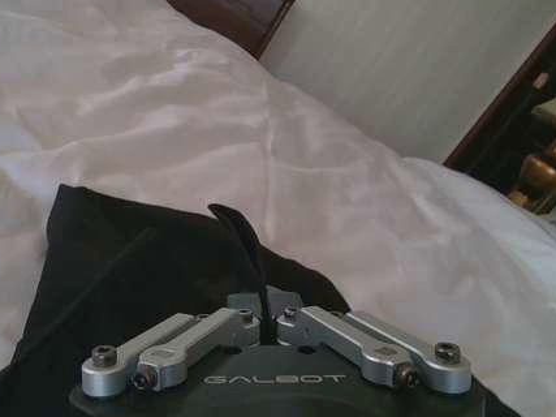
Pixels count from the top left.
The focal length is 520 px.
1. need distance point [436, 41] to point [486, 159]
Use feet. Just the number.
2.9
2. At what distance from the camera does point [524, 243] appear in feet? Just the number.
3.9
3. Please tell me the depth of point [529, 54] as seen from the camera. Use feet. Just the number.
11.6
